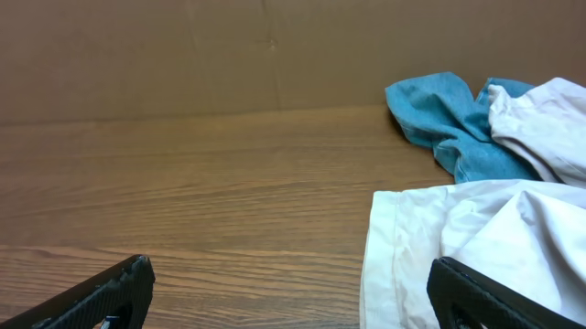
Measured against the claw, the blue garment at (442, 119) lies right.
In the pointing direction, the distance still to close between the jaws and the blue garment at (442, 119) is 356 mm.
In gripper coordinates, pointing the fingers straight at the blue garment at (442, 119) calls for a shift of 223 mm right and 51 mm down.
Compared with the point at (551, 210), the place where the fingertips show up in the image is lower.
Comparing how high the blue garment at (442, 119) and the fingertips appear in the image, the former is higher.
